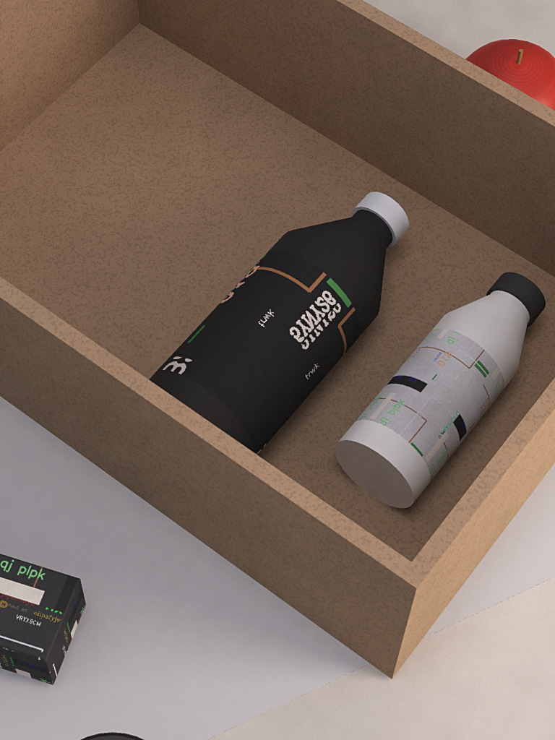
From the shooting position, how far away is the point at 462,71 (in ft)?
2.676

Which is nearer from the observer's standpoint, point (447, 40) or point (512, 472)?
point (512, 472)

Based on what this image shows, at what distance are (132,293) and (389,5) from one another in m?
0.271

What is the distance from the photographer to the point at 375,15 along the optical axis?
83.3 cm

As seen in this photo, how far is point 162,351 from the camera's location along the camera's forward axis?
86.2 centimetres

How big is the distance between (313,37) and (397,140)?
0.248ft

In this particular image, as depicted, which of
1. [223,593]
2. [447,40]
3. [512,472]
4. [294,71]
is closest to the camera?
[512,472]

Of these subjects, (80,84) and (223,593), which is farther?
(80,84)

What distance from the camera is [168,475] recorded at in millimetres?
769

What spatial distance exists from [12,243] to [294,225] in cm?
16.3

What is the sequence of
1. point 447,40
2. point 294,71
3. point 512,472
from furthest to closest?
1. point 447,40
2. point 294,71
3. point 512,472

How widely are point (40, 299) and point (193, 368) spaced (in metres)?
0.138

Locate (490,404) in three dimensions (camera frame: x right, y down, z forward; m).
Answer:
(0.112, 0.018, 0.822)

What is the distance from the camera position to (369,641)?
756 mm

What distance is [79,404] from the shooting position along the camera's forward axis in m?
0.777

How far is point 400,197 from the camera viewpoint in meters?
0.918

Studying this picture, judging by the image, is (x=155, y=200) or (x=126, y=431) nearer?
(x=126, y=431)

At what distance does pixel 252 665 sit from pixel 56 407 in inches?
6.49

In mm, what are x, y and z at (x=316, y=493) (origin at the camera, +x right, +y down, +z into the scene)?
(20, 65, 822)

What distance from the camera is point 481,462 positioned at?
0.833 meters

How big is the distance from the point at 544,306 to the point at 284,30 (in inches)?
8.50

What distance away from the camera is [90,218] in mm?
905

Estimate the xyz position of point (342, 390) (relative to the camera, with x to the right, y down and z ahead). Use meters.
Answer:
(0.036, 0.011, 0.853)
